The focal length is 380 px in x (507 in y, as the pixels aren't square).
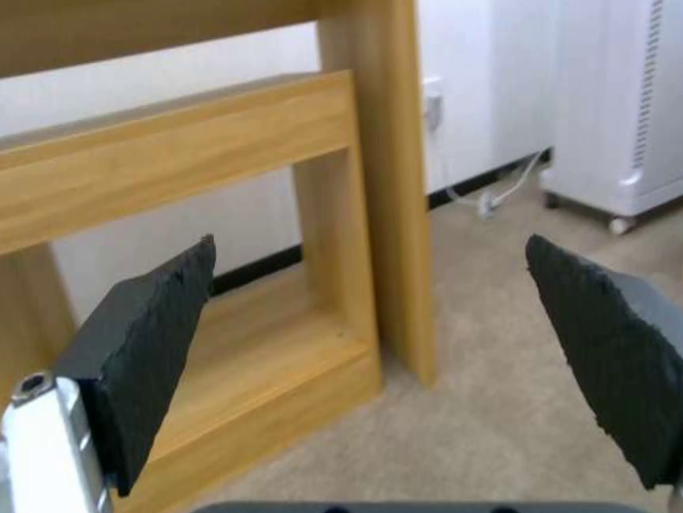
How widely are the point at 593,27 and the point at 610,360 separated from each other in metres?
1.242

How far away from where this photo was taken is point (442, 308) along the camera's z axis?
3.285 ft

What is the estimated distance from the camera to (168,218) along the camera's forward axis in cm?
113.1

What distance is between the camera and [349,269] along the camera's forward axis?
2.491 feet

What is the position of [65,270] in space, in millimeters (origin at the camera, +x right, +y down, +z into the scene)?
(-763, 29, 1052)

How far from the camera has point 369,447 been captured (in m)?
0.702

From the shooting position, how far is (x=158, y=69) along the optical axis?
1037 mm

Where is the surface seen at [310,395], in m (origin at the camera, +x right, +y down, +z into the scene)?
(-0.058, 0.196, 0.724)

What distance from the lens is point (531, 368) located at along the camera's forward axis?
78.3 centimetres

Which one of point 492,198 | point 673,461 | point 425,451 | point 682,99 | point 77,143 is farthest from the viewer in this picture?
point 492,198

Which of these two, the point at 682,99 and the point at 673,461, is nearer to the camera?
the point at 673,461

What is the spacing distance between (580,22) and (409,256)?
0.817m

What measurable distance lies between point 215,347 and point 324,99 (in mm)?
484

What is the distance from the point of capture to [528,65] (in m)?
1.614

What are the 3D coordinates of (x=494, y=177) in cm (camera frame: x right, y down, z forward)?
(68.1, -26.6, 169.2)

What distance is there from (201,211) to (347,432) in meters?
0.713

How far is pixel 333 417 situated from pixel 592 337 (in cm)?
70.7

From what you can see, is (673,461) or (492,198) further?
(492,198)

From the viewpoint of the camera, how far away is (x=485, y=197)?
1492 mm

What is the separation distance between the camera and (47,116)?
96.1 centimetres

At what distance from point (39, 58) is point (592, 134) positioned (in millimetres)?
1387

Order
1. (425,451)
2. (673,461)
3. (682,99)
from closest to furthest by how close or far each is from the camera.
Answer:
(673,461) < (425,451) < (682,99)

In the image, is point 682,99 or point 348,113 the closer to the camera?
point 348,113
